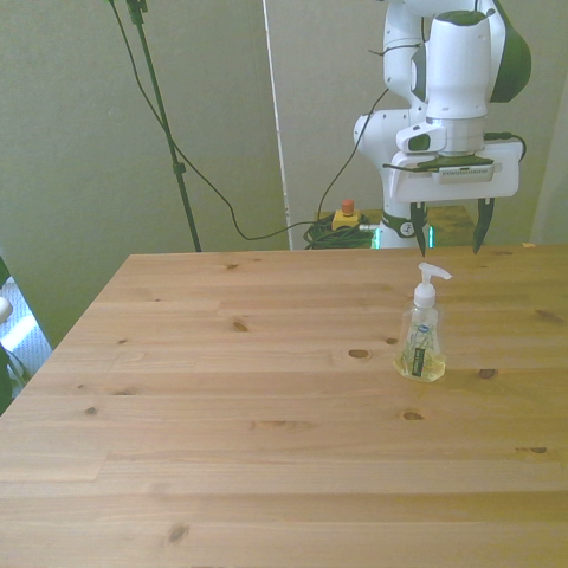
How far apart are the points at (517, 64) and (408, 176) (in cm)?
22.5
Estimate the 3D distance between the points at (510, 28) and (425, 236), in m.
0.341
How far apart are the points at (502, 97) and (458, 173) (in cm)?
14.2
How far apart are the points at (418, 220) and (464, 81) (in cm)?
21.4
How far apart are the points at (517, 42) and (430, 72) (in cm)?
15.9
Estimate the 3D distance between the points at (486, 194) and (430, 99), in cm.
16.7
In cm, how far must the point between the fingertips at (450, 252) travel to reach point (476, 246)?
4.3
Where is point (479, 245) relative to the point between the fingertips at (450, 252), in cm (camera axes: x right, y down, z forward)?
4.4, -1.0, -1.8
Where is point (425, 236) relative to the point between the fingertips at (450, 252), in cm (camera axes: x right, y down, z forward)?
-4.7, -2.5, -2.5
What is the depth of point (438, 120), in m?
0.663
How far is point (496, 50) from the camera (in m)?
0.688
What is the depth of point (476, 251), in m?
0.772
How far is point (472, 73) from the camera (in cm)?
61.8
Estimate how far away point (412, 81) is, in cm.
70.9
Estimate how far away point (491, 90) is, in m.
0.712
